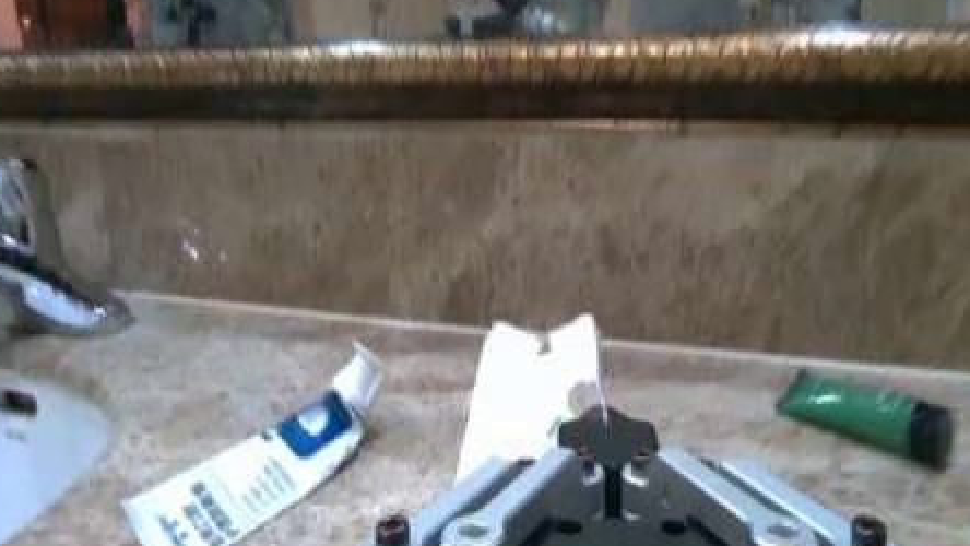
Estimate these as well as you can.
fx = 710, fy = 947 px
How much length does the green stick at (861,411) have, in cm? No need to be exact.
10
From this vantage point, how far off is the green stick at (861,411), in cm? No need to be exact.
42
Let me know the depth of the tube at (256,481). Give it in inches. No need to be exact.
15
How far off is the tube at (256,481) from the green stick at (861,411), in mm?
348
